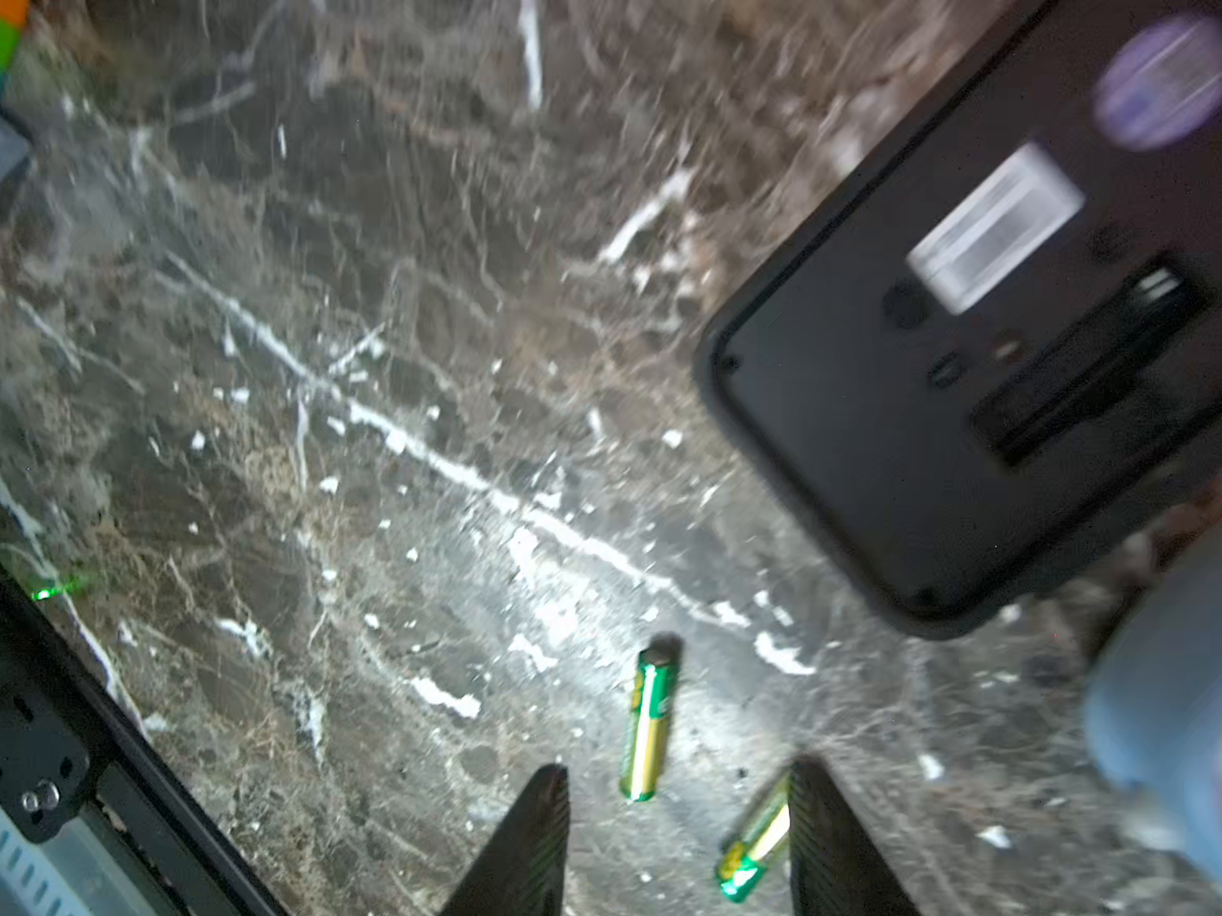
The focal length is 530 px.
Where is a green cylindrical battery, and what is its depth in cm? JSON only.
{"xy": [657, 664], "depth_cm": 18.6}
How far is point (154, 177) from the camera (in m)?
0.220
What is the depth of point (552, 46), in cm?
18.0
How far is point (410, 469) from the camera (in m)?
0.207
